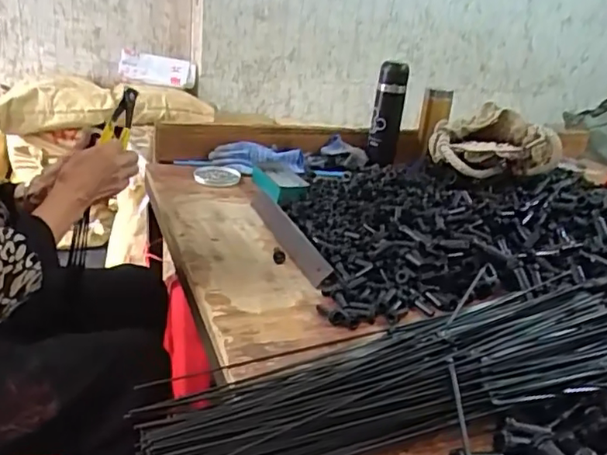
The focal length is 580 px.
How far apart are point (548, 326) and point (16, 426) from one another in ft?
2.14

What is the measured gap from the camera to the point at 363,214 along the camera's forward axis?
3.102 ft

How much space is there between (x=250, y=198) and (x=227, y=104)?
1.62 meters

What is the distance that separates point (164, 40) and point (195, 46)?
0.468 ft

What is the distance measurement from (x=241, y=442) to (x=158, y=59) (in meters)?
2.31

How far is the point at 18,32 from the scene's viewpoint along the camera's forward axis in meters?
2.39

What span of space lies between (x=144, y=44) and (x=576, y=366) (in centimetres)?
251.1

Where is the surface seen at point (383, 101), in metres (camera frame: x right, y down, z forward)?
(0.166, -0.262, 1.225)

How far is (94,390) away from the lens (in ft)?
2.54

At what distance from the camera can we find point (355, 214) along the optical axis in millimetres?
948

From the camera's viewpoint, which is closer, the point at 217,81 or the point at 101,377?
the point at 101,377

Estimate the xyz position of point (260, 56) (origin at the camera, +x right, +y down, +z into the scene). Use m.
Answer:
(-0.196, -0.785, 2.693)

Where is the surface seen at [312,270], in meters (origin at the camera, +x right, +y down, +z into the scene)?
(0.012, 0.059, 0.799)

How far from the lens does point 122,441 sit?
0.78m

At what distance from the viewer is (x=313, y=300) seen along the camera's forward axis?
2.442 ft

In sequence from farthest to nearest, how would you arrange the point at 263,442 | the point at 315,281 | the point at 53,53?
the point at 53,53
the point at 315,281
the point at 263,442

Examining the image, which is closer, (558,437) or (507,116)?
(558,437)

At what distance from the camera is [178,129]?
117.9 centimetres

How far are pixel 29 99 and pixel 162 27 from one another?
0.72 meters

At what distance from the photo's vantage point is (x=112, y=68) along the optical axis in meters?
2.59

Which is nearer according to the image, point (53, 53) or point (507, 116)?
point (507, 116)

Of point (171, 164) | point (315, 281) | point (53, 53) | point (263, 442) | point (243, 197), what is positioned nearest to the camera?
point (263, 442)

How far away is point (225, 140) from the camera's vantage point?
1.18 m
